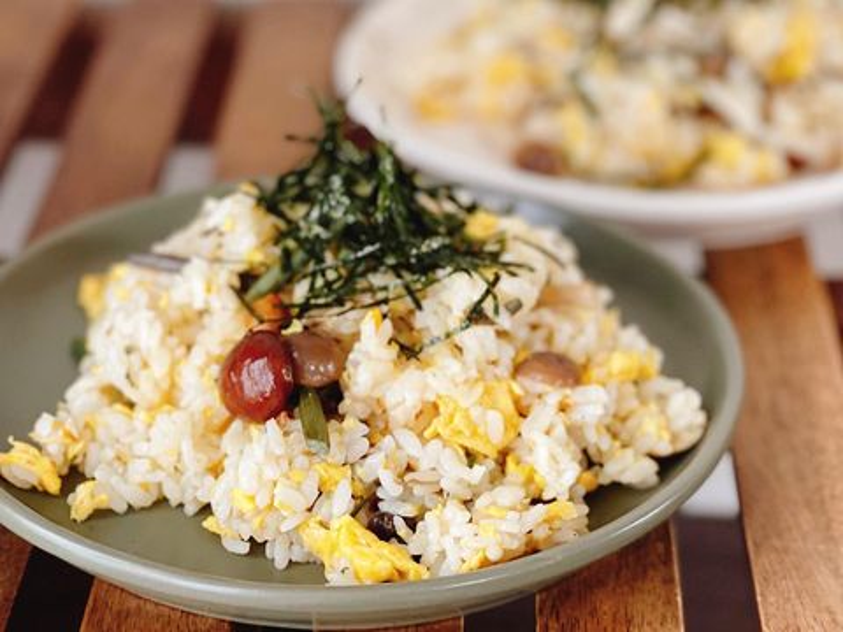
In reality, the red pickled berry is 2 cm wide.
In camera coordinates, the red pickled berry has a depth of 52 cm.
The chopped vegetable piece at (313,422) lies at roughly 52 cm from the camera.
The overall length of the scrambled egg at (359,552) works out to 3 cm.
